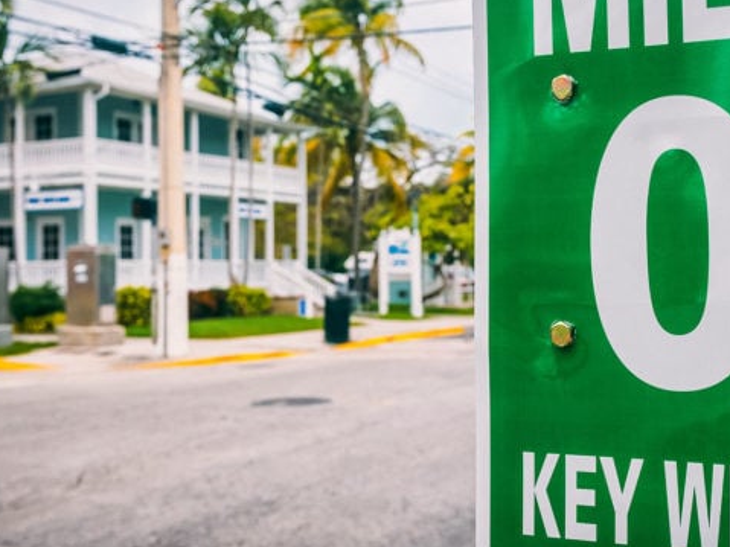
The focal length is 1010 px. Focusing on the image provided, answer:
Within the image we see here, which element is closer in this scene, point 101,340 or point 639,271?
point 639,271

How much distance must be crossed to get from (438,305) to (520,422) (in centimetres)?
4238

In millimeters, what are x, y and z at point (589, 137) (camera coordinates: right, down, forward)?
(311, -188, 1369)

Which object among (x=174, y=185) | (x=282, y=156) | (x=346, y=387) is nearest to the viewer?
(x=346, y=387)

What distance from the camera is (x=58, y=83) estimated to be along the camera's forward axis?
2815 cm

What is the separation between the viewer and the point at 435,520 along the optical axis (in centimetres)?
659

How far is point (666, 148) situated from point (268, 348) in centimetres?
1961

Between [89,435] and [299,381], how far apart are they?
4.56 metres

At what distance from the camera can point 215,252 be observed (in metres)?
35.7

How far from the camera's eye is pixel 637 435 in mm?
1335

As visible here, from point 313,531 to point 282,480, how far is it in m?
1.39

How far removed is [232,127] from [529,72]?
2990 cm

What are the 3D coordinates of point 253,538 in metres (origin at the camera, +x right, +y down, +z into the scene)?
(-0.67, 1.61, 6.36)

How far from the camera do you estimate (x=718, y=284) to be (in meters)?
1.27

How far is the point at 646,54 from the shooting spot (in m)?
1.32

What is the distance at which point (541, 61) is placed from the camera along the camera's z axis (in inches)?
55.3

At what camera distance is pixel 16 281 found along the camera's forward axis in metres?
29.3

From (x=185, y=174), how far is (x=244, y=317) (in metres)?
5.37

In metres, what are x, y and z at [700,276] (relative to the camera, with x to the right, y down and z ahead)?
(0.44, 0.00, 1.28)

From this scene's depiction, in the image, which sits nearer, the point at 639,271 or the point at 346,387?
the point at 639,271

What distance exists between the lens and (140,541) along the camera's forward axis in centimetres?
638

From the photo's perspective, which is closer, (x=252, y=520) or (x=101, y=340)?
(x=252, y=520)

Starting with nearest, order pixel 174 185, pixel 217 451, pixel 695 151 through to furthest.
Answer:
pixel 695 151 < pixel 217 451 < pixel 174 185
